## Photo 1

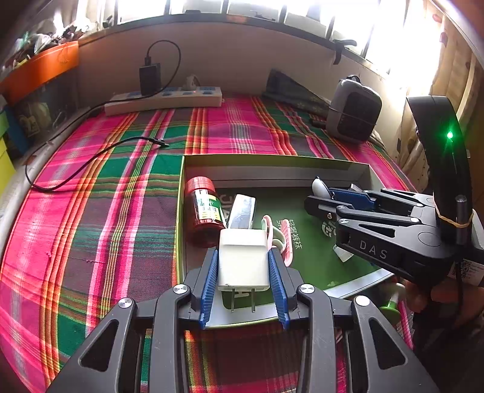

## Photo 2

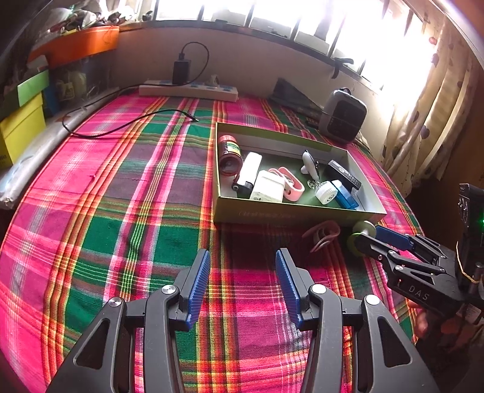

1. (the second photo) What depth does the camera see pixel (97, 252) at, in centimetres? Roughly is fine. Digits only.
13
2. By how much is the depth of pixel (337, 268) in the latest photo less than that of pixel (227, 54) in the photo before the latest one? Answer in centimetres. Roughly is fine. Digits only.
16
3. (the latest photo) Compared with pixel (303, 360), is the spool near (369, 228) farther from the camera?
yes
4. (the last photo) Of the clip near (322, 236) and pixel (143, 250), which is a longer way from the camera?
clip near (322, 236)
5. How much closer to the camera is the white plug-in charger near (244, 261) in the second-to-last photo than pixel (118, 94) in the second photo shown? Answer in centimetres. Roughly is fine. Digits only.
24
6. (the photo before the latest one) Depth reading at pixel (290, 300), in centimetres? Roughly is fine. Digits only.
7
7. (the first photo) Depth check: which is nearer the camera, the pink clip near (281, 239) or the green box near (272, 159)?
pink clip
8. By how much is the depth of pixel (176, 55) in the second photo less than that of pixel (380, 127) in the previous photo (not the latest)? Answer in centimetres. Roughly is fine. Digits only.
12
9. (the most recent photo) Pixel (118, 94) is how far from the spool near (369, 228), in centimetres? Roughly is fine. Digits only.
61
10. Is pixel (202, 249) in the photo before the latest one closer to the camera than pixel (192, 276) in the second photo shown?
no
